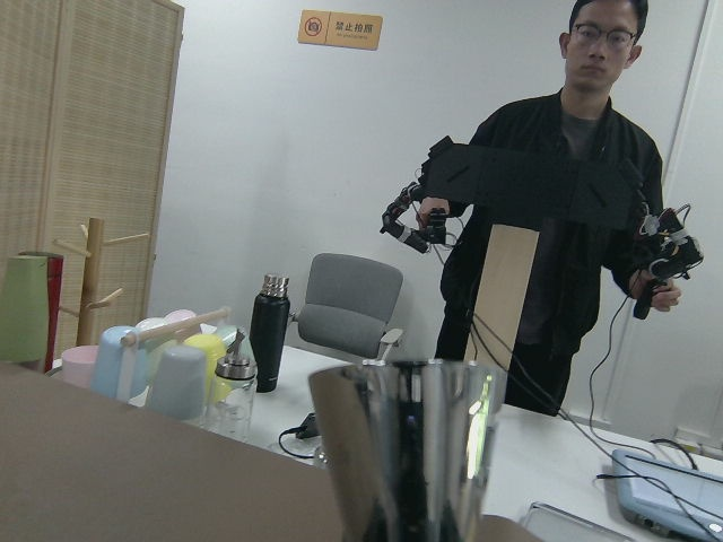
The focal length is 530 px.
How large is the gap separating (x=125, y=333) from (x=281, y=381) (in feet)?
1.428

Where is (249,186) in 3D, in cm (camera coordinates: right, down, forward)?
(-57.2, -44.1, 265.9)

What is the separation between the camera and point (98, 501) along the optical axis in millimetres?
459

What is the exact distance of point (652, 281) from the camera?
1151mm

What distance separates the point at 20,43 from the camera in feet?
4.373

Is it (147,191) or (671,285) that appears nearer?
(671,285)

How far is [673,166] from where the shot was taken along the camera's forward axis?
2157mm

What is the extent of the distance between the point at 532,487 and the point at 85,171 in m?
1.576

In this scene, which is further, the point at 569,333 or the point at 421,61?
the point at 421,61

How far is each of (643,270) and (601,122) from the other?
39.5 centimetres

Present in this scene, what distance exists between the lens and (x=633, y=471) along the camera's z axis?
0.884 metres

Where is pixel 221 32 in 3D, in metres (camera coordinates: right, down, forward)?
(-0.701, -1.211, 2.626)

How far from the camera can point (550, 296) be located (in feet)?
4.343

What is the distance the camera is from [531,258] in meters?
1.071

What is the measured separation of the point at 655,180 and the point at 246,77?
6.539ft

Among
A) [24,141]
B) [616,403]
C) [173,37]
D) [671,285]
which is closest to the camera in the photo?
[671,285]

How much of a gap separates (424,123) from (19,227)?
1.649 m

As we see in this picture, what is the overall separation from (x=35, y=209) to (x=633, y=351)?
90.30 inches

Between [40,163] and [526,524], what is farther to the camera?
[40,163]

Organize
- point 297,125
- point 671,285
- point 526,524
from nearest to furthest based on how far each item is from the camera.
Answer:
point 526,524 < point 671,285 < point 297,125

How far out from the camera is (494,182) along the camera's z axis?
3.536 ft

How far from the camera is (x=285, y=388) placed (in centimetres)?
106.3

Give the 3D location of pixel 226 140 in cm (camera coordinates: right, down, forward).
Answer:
(-68.9, -67.8, 266.8)
